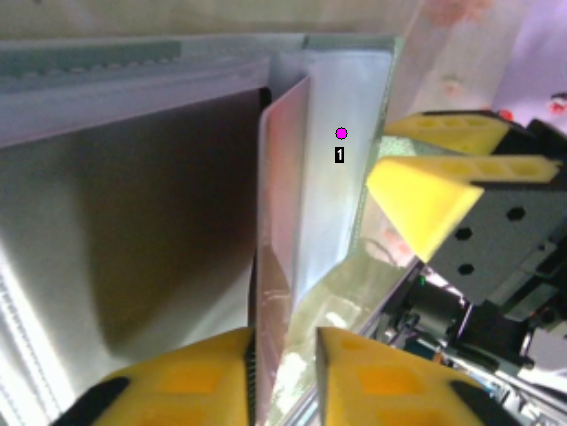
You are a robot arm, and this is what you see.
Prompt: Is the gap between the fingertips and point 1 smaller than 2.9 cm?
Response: No.

